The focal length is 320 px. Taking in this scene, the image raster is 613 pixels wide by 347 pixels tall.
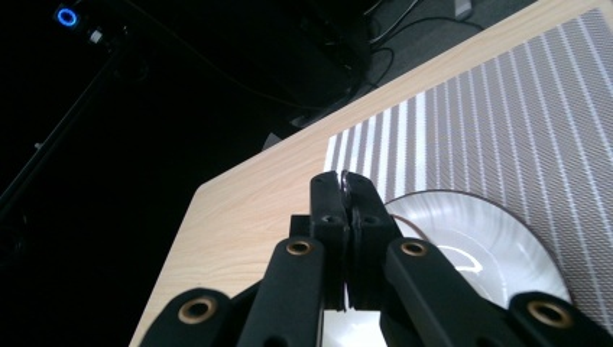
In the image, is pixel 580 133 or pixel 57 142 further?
pixel 57 142

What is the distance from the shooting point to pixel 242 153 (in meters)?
1.658

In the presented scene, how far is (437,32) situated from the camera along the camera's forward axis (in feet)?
4.944

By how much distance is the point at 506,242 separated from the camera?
0.206 m

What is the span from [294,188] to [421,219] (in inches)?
9.24

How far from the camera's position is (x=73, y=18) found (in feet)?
3.908

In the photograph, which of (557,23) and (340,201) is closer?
(340,201)

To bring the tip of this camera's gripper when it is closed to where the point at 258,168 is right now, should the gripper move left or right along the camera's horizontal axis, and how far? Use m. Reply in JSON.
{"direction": "left", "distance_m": 0.099}

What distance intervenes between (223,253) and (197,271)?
8.4cm

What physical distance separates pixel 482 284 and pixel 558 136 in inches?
4.84

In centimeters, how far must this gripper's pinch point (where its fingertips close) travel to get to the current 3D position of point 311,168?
34.2

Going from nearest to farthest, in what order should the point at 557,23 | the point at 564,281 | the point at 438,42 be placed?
1. the point at 564,281
2. the point at 557,23
3. the point at 438,42

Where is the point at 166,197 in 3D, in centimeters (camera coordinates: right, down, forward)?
(-58.8, 10.2, 132.6)

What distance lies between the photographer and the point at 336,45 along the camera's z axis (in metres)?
1.673

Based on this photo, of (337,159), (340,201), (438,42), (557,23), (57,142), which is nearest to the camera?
(340,201)

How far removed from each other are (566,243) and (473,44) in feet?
0.776

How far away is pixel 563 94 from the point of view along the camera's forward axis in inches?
9.53

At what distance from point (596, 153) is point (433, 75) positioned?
191mm

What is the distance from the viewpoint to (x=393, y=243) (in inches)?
2.86

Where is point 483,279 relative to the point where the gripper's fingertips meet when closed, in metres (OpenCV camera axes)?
(0.113, 0.066, 0.101)

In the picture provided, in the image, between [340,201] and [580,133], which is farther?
[580,133]

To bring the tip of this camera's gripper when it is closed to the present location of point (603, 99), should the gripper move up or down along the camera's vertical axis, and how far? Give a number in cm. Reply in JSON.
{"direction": "up", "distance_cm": 5.9}

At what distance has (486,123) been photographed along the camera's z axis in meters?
0.279

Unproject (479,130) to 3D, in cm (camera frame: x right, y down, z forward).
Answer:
(15.5, -3.8, 28.0)

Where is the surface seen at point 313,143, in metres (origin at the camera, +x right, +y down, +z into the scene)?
(0.011, -0.046, 0.487)

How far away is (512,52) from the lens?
296 mm

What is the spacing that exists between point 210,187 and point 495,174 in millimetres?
621
